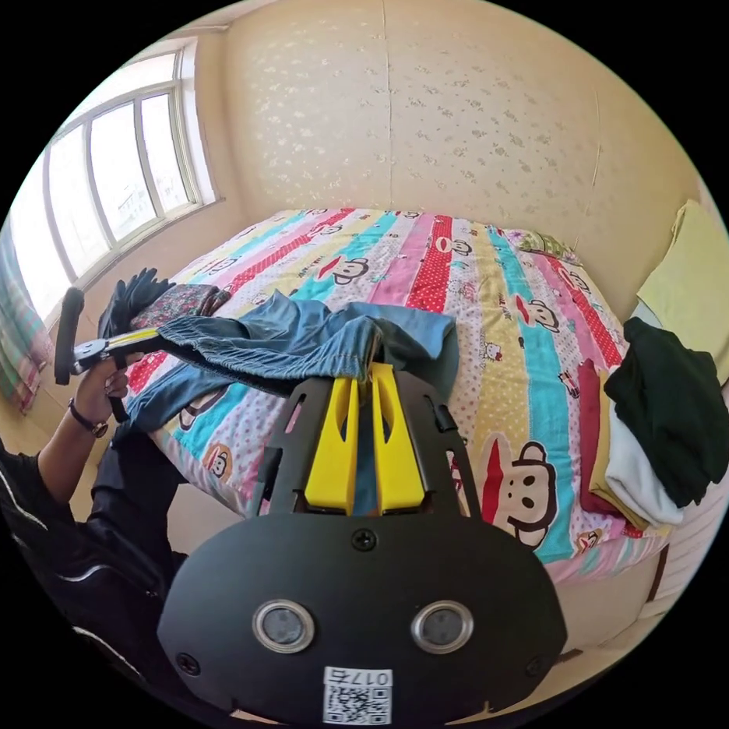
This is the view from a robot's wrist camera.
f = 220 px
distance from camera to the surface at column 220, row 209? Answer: About 121.9 centimetres.
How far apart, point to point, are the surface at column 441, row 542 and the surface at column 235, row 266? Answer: About 105.6 centimetres.
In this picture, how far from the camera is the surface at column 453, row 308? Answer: About 53.4 centimetres.
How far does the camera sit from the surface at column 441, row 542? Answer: About 4.2 centimetres.
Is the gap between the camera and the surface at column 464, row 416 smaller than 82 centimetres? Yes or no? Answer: Yes.
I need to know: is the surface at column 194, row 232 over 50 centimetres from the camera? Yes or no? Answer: Yes.
